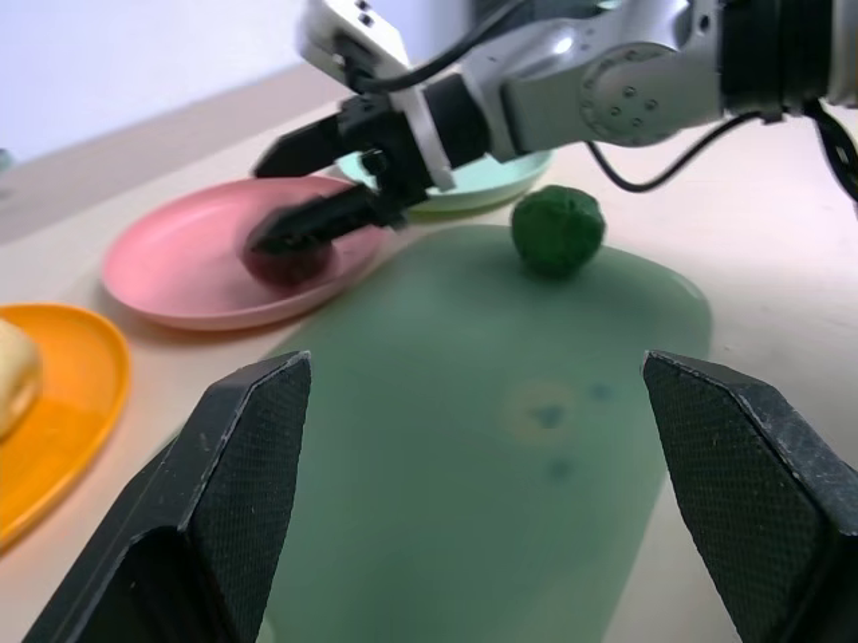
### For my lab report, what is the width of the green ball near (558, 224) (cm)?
5.5 cm.

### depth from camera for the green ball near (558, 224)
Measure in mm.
317 mm.

